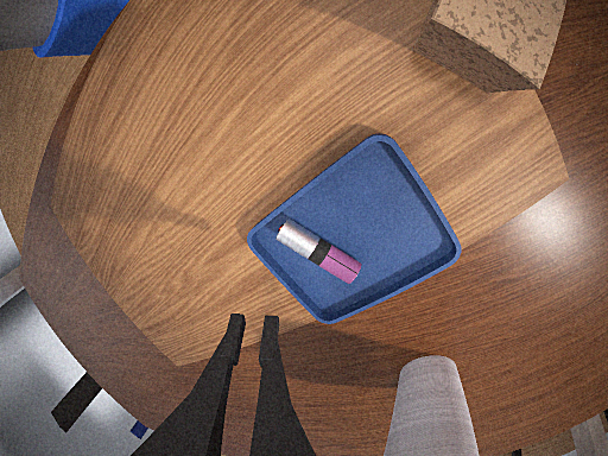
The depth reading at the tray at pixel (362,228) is 14.8cm.
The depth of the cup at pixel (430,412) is 13.3cm.
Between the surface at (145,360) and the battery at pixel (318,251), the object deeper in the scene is the surface at (145,360).
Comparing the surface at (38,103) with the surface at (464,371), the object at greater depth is the surface at (38,103).
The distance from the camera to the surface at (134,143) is 16.8cm.
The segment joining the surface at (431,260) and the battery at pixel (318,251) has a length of 6.7cm.
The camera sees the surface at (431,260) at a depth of 14.5cm.
